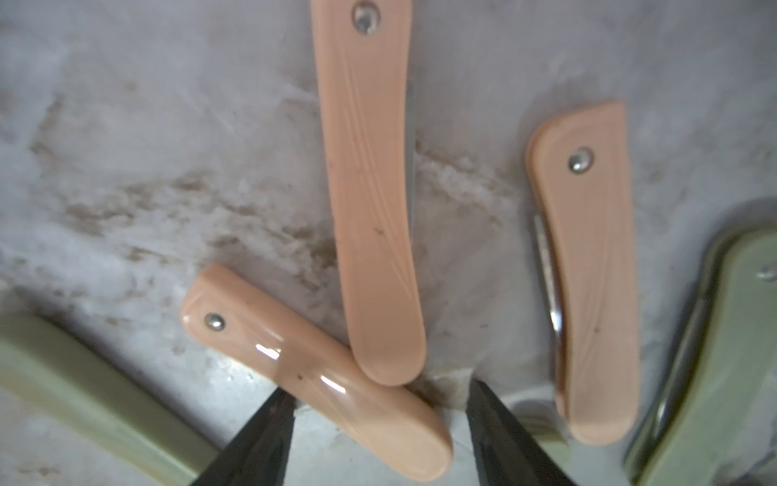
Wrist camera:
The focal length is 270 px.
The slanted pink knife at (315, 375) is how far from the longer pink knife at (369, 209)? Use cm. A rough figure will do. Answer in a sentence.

distance from the longer pink knife at (369, 209) to the slanted pink knife at (315, 375) is roughly 5 cm

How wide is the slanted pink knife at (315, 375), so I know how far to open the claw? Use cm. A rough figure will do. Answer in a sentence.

In reality, the slanted pink knife at (315, 375) is 2 cm wide.

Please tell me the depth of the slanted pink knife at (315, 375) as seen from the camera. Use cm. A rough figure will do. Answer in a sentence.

Along the camera's viewing axis, the slanted pink knife at (315, 375) is 8 cm out.

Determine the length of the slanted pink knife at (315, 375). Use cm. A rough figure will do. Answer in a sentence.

The longest visible dimension of the slanted pink knife at (315, 375) is 10 cm.

